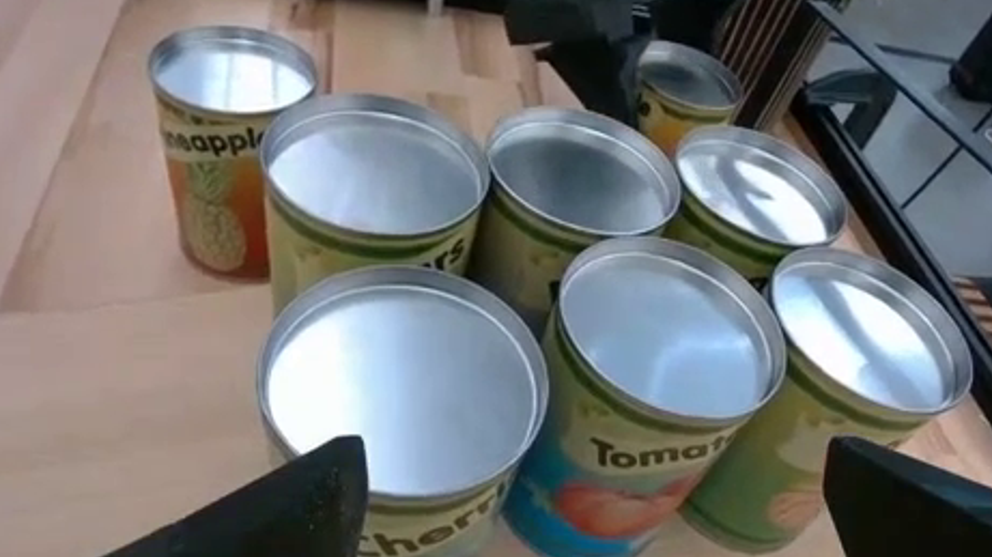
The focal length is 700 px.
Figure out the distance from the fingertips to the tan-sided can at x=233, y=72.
27.5 cm

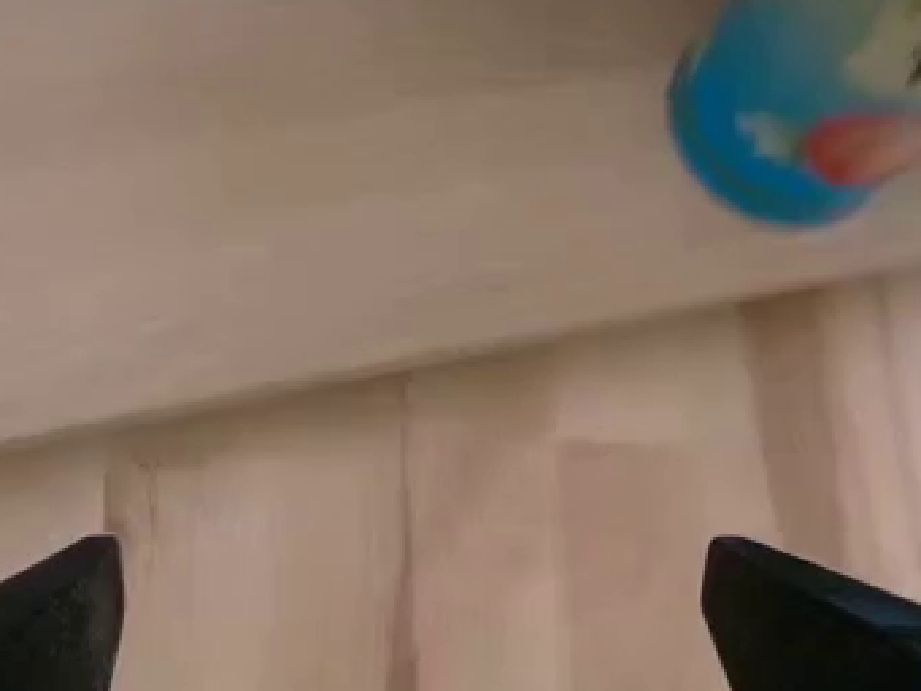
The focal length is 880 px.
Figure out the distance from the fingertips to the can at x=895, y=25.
15.9 cm

